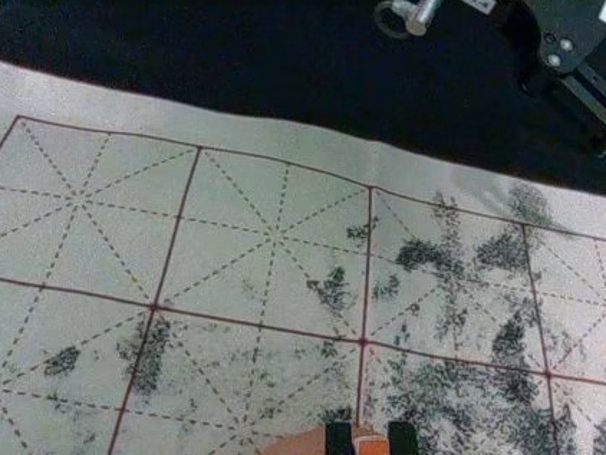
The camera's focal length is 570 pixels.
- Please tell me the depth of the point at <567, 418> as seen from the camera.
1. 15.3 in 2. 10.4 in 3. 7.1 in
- 2
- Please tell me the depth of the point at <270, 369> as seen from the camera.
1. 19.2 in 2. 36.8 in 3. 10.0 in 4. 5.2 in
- 3
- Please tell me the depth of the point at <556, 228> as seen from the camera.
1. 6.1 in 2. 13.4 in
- 2
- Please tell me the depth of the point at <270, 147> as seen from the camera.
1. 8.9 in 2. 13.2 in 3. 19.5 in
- 2
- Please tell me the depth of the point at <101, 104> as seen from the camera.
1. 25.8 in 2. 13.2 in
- 2
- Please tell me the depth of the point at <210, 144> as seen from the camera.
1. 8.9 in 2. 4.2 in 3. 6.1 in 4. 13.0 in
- 4
